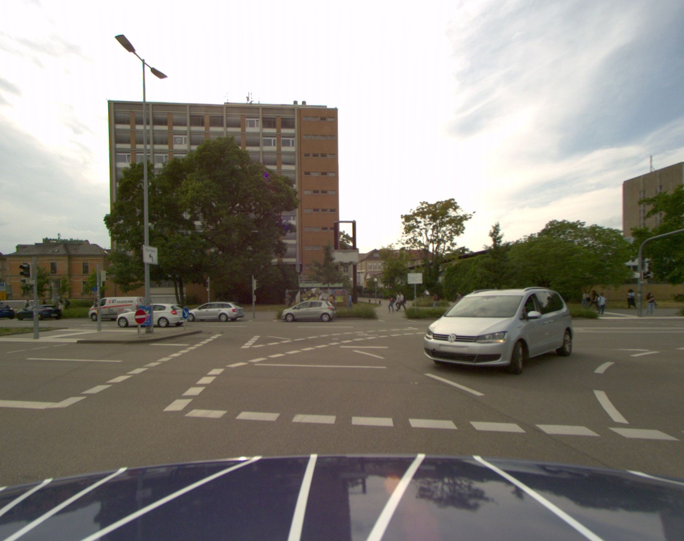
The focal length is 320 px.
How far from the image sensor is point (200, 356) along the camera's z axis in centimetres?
895

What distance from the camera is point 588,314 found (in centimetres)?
2297

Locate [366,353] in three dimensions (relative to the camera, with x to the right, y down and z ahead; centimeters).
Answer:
(68, 251, 946)

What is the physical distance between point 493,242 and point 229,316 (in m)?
19.7

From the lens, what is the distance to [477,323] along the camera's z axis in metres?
7.03

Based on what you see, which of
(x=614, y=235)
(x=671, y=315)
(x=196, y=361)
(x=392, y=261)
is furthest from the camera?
(x=392, y=261)

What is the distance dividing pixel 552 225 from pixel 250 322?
28.8 metres

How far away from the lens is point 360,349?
1029 cm

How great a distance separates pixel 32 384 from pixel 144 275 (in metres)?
24.5

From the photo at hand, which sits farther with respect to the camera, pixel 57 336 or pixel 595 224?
pixel 595 224

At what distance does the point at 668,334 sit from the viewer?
14.3 m

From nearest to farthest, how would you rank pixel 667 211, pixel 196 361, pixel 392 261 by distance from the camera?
pixel 196 361 < pixel 667 211 < pixel 392 261

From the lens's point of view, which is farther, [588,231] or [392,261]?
[392,261]

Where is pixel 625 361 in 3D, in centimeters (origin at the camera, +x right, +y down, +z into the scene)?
(681, 225, 820)

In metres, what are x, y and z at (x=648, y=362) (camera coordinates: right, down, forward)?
(7.26, 2.23, 8.13)

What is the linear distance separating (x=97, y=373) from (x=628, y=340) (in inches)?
673

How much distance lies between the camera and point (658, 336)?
13.6m

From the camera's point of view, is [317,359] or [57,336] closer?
[317,359]

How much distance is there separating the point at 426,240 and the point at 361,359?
51.7 metres

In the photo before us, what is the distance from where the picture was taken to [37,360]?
8.37m

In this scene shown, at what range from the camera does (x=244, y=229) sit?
108 ft

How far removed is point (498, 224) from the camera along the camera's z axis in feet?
78.1

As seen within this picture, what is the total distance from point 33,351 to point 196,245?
70.8 feet
